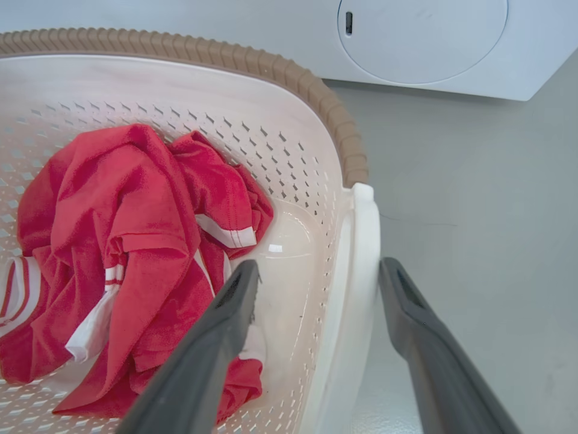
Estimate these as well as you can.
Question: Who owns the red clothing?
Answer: I can't tell who owns the red clothing from this photo.

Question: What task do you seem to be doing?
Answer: I seem to be handling a laundry basket, with my gripper fingers on either side of its rim, perhaps to move it.

Question: Point (274, 100) or point (492, 196): which one is farther away from the camera?
Answer: point (492, 196)

Question: Tell me which of the white washing machine near (421, 37) and point (288, 40) is more distant from the lens.
Answer: point (288, 40)

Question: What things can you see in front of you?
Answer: I can see red and white clothing in a white basket with a tan rim, part of a white appliance or cabinet, a grey floor, and my dark gripper fingers.

